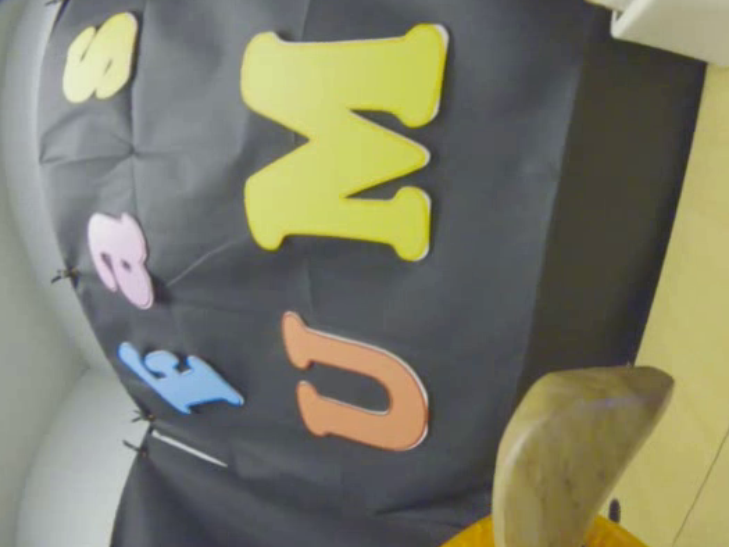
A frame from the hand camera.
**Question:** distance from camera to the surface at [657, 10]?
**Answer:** 29.1cm

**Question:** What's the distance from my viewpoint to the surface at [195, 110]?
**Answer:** 67.2cm

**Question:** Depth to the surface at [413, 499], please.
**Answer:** 94.4cm

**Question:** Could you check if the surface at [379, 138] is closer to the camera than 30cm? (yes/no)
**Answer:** no

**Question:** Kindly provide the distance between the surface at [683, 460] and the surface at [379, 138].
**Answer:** 61.6cm

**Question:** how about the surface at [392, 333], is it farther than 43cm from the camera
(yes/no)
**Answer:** yes

